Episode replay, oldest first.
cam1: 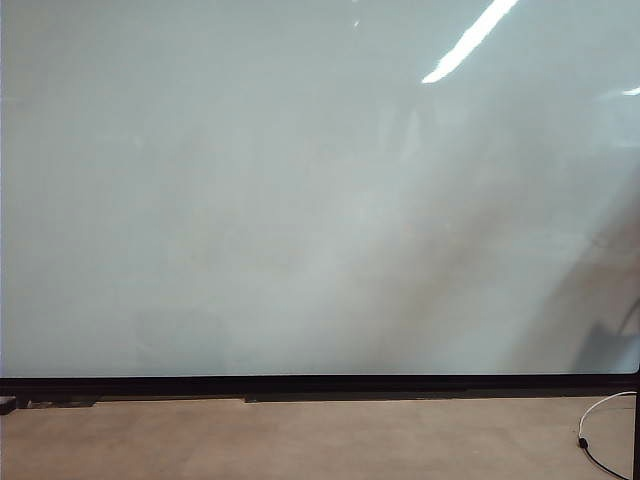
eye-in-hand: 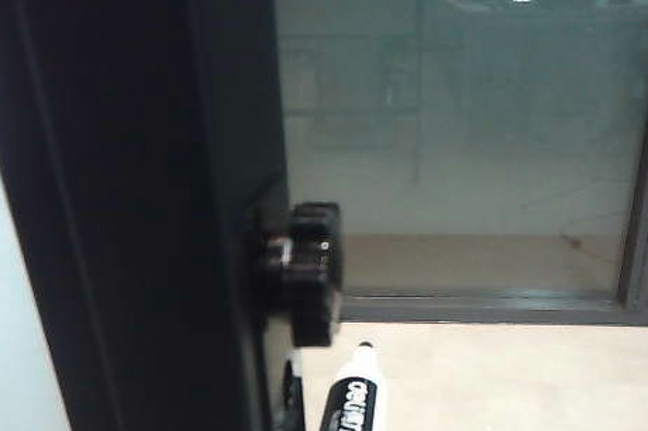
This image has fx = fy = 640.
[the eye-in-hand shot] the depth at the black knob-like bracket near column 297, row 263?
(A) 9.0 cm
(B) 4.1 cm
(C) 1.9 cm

A

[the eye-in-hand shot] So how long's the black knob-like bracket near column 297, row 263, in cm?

2.1 cm

